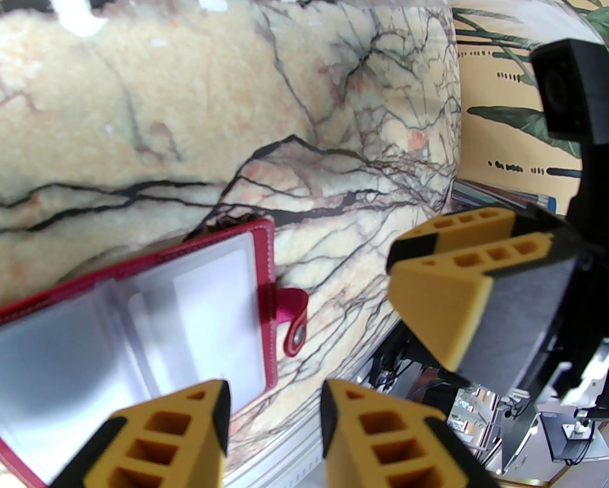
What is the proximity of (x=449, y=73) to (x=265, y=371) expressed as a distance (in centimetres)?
49.0

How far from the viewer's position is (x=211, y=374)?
0.419ft

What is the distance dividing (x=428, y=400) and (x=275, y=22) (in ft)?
2.505

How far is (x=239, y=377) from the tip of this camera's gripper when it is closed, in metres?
0.057

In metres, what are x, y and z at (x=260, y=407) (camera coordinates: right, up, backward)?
(-0.010, -0.110, -0.179)

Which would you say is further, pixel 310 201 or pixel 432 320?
pixel 310 201

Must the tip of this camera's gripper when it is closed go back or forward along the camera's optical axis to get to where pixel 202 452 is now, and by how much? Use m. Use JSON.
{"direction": "back", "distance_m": 0.037}

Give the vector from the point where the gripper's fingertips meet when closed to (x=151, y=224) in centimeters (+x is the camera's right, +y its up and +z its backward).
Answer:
(-3.8, 4.9, -1.4)

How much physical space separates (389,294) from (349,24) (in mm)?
171

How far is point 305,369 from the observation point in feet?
0.688

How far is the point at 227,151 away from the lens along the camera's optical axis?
4.89 inches

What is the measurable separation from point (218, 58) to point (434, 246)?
116mm

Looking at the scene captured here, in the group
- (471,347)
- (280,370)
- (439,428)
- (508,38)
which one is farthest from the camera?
(508,38)

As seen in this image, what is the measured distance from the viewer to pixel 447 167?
1.411 ft

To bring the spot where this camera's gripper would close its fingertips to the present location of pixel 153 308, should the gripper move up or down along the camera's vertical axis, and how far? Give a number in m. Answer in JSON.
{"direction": "up", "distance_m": 0.020}

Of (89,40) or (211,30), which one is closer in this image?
(89,40)

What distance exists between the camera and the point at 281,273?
0.545 feet

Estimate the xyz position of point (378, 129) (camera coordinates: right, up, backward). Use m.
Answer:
(0.076, 0.078, -0.219)

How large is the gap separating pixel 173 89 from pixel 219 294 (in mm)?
80

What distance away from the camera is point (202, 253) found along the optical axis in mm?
116

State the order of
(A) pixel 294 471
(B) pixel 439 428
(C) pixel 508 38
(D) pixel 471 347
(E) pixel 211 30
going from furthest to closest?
(C) pixel 508 38, (A) pixel 294 471, (E) pixel 211 30, (D) pixel 471 347, (B) pixel 439 428

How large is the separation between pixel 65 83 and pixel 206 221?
76mm

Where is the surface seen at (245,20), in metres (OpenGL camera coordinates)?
(-0.013, 0.092, -0.113)

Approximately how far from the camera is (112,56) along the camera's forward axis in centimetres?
7.9

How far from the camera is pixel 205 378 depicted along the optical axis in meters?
0.125

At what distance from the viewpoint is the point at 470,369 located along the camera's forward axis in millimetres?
82

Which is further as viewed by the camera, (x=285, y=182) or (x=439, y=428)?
(x=285, y=182)
